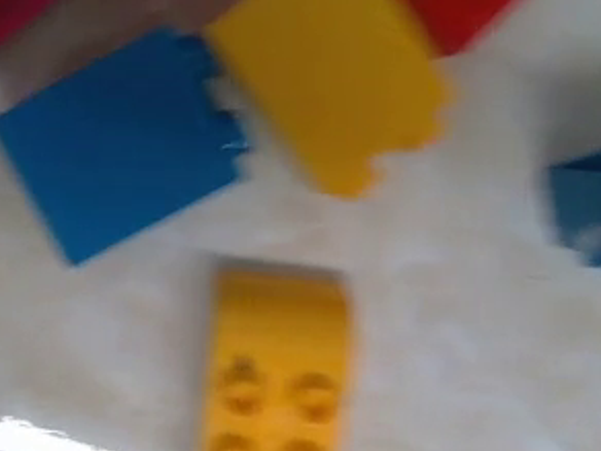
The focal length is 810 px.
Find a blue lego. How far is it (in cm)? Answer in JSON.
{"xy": [128, 141], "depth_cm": 15.1}
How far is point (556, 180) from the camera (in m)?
0.185
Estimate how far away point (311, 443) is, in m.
0.183
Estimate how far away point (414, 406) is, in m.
0.203
